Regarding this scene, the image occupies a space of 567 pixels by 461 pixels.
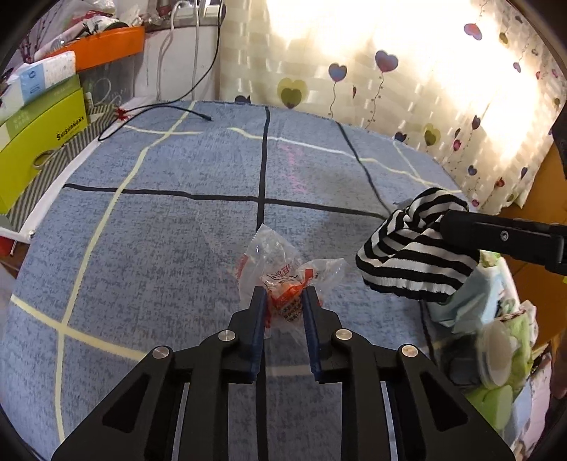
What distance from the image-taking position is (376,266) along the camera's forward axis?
4.50 inches

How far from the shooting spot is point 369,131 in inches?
18.14

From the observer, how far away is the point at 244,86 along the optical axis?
1.269ft

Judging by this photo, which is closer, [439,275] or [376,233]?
[439,275]

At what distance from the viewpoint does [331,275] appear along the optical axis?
13.5cm

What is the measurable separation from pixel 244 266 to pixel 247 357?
0.074 meters

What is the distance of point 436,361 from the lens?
147 mm

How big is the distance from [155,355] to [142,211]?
16.7cm

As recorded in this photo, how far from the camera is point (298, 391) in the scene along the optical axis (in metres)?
0.122

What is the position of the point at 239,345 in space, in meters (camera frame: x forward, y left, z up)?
(0.074, 0.016, -0.040)

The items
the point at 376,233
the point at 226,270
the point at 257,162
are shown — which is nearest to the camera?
the point at 376,233

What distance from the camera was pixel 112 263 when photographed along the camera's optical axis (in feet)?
0.473

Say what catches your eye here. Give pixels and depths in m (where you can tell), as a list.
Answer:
- blue checked blanket [177,231]: 0.180 m
- crumpled clear-and-orange plastic packet [279,269]
- heart-print curtain [389,71]: 0.399 m
- striped sock [407,255]: 0.103 m

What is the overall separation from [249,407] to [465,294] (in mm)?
206

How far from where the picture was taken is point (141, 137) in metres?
0.262

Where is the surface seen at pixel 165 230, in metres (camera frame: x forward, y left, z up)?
(0.177, 0.105, 0.007)

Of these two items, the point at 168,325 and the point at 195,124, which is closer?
the point at 168,325

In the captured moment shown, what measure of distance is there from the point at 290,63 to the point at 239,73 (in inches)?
4.43
